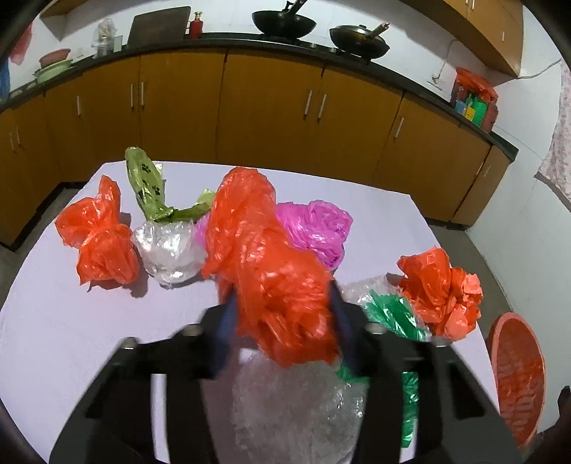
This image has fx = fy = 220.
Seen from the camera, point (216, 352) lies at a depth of seven centimetres.
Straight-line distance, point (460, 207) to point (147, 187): one hundred sixty-eight centimetres.
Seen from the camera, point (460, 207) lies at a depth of one hundred seventeen centimetres.
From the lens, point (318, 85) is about seventy-two centimetres away.
